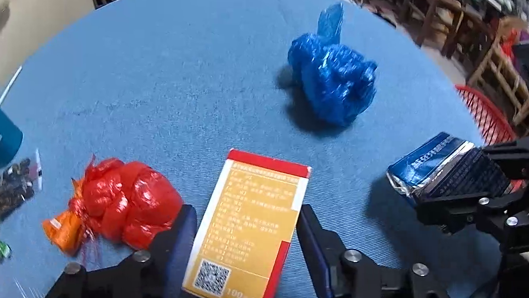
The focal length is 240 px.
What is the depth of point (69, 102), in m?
0.23
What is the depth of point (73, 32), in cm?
35.0
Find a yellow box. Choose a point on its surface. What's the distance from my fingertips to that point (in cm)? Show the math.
Where the fingertips would meet: pixel (243, 210), depth ≈ 13.1 cm
Yellow box: pixel (244, 232), depth ≈ 10.4 cm
Forward = object depth - fingertip depth = 10.4 - 13.1 = -2.7 cm
Right of the fingertips ≈ 0.1 cm
Down from the fingertips ≈ 0.4 cm
Straight-line distance = √(forward² + right² + down²) = √((-2.7)² + 0.1² + 0.4²) = 2.7 cm
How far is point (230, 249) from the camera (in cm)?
10.1
